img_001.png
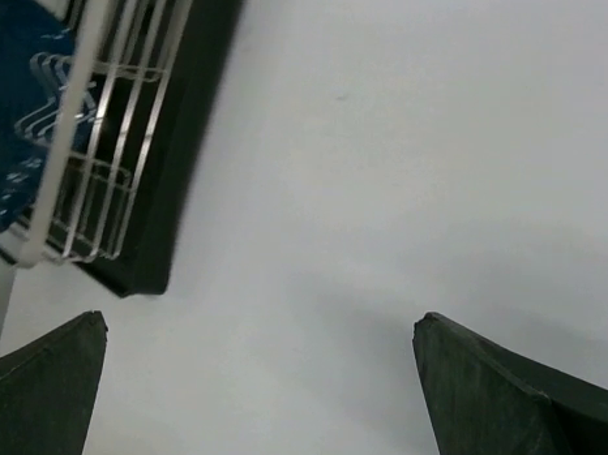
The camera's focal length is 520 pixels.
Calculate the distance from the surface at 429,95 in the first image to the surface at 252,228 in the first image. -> roughly 0.170 m
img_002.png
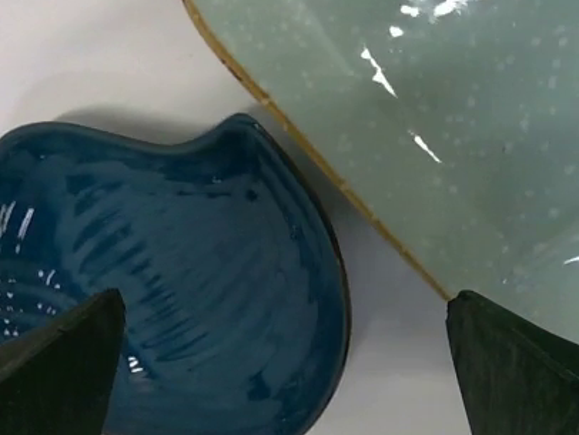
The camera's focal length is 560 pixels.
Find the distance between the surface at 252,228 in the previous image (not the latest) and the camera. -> Its depth is about 0.420 m.
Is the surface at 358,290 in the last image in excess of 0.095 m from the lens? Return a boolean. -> true
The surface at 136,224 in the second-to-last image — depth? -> Depth: 0.445 m.
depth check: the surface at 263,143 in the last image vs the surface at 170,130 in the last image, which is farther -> My answer is the surface at 170,130 in the last image.
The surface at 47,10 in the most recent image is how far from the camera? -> 0.216 m or so.
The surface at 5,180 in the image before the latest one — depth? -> It's roughly 0.453 m from the lens.
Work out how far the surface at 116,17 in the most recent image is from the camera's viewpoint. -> 0.206 m, roughly.
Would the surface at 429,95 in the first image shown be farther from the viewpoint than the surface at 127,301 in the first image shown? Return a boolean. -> false
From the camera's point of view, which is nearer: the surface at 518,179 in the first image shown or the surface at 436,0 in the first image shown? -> Looks like the surface at 518,179 in the first image shown.
